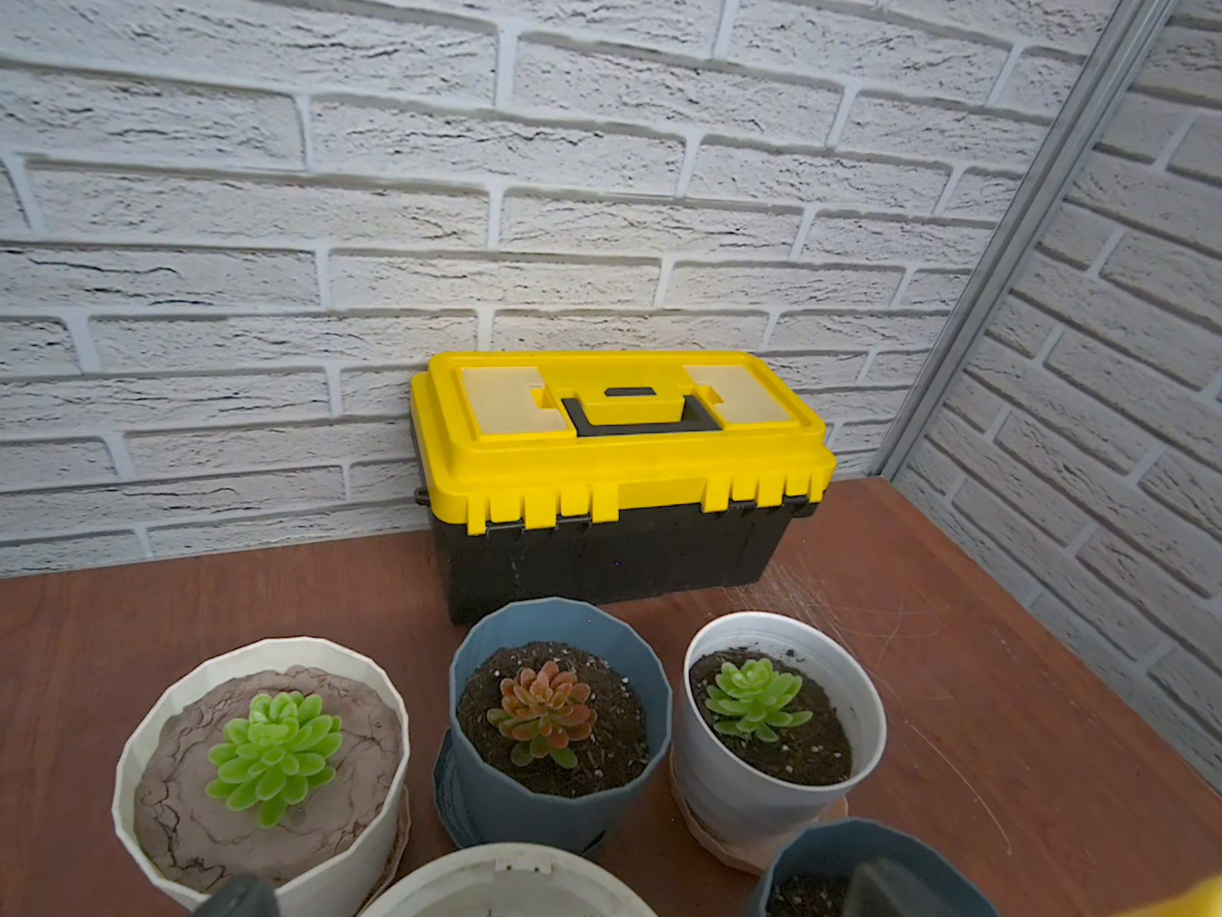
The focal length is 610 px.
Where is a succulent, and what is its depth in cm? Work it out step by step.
Location: (272, 759)
Edges: (238, 718), (308, 794)
Size in pixels = sqrt((308 - 238)^2 + (794 - 718)^2) = 103 px
True size ≈ 5.5 cm
Distance = focal length * true size / size in pixels = 610 * 5.5 / 103 = 32.6 cm
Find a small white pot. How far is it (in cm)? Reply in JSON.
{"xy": [746, 807], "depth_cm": 38.1}
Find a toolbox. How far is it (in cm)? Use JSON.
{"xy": [620, 474], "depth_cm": 48.3}
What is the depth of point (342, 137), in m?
0.45
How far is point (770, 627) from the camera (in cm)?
45.1
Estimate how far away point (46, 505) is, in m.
0.53
